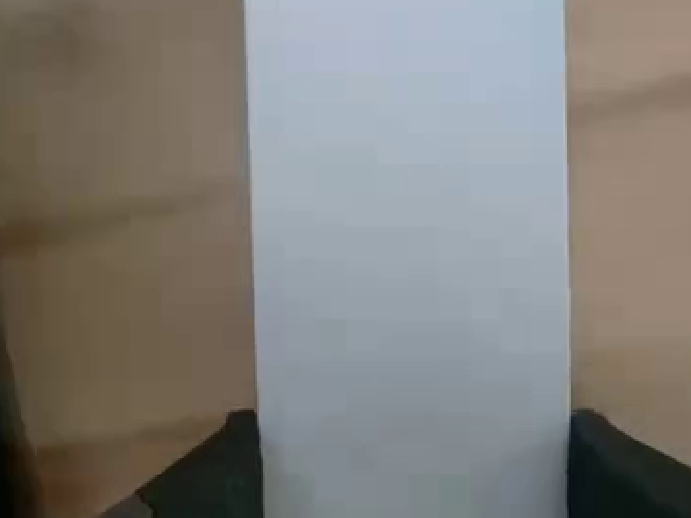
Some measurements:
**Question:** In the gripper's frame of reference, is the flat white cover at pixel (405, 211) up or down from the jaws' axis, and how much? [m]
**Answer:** 0.038 up

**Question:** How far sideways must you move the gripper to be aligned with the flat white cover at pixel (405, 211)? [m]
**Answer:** 0.001 to the left

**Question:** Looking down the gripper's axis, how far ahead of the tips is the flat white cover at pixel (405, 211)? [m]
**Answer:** 0.011

